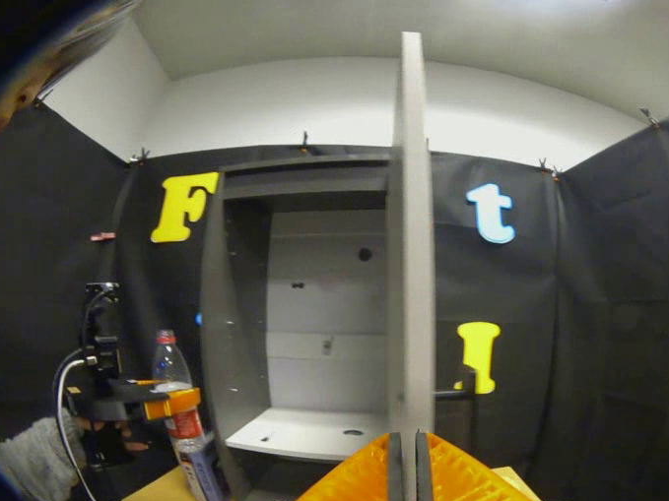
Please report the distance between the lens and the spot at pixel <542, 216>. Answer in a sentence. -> The camera is separated from the spot at pixel <542, 216> by 41.6 in.
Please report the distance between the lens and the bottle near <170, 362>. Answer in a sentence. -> The camera is separated from the bottle near <170, 362> by 23.3 in.
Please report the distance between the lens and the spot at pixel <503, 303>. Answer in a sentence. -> The camera is separated from the spot at pixel <503, 303> by 38.4 in.
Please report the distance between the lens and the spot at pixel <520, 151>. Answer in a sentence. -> The camera is separated from the spot at pixel <520, 151> by 45.9 in.
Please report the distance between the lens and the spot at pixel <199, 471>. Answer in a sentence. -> The camera is separated from the spot at pixel <199, 471> by 20.5 in.
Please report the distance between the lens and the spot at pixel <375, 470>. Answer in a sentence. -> The camera is separated from the spot at pixel <375, 470> by 3.4 in.
